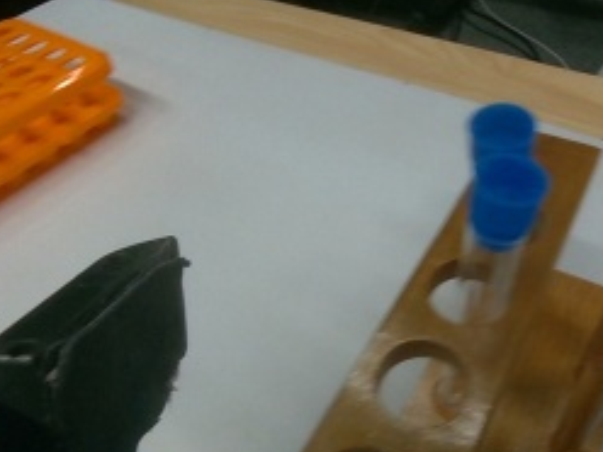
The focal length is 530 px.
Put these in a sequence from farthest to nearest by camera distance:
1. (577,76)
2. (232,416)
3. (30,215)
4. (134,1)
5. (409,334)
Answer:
(134,1) > (577,76) > (30,215) > (232,416) > (409,334)

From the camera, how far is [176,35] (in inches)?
18.46

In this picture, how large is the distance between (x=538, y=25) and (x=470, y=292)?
1.74 m

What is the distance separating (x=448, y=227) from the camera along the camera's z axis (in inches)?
6.16

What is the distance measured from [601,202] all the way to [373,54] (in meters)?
0.24

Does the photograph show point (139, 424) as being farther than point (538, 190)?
No

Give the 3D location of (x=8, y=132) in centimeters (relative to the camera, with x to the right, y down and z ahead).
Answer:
(-16.7, -5.4, 32.7)

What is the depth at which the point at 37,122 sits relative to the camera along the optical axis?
0.36 m

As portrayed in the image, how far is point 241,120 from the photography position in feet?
1.20

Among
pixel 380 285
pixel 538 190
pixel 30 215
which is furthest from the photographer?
pixel 30 215

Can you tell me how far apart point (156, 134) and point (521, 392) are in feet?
0.93

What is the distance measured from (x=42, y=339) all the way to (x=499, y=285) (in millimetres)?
105

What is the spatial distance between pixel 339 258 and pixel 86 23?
0.39 m

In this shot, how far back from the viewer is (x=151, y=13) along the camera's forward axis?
0.51m

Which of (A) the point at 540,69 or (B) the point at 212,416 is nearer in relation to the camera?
(B) the point at 212,416

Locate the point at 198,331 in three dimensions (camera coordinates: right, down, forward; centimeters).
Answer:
(-4.7, 4.9, 25.3)

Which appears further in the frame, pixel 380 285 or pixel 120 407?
pixel 380 285

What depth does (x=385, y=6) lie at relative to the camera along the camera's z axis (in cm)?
152.4

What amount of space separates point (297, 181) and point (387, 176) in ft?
0.17

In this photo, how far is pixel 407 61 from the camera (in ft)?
1.38

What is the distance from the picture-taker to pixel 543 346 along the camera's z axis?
0.648 feet

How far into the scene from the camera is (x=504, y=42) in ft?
5.11

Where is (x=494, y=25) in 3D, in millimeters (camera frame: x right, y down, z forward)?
(620, -644, 1634)
